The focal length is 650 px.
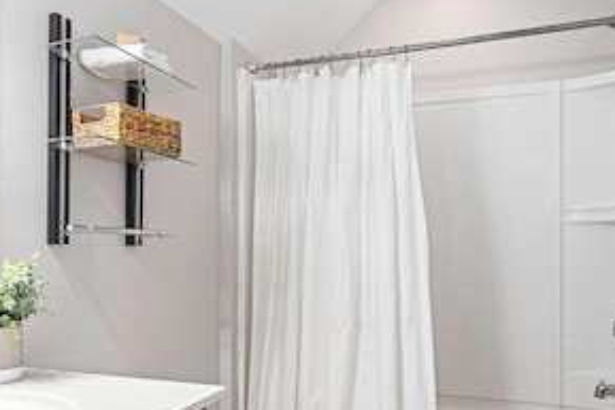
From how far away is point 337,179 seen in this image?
240 cm

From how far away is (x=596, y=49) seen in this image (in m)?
3.03

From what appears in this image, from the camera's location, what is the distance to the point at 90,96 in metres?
1.67

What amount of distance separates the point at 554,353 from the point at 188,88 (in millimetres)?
1992

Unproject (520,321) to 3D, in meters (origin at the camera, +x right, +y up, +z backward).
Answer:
(0.93, -0.53, -3.00)

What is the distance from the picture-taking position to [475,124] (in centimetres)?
312

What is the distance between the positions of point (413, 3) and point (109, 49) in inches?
79.8

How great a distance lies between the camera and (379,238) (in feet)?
7.56

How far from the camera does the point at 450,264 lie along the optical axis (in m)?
3.11

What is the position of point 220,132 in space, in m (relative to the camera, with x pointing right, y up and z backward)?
(-0.34, 0.27, -2.47)

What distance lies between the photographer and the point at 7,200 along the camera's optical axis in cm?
138

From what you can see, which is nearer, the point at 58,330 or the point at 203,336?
the point at 58,330

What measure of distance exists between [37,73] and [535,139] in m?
2.23

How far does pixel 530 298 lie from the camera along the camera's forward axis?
299 centimetres

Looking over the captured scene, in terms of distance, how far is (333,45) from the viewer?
128 inches

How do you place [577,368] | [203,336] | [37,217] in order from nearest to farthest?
[37,217] < [203,336] < [577,368]

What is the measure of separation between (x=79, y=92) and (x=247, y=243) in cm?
105

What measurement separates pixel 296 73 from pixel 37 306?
1592 mm

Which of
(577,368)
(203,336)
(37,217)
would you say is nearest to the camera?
(37,217)

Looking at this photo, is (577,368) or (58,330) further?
(577,368)

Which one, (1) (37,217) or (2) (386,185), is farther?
(2) (386,185)

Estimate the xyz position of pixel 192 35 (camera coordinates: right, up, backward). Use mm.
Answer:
(-402, 578, -2249)

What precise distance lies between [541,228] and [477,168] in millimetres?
379
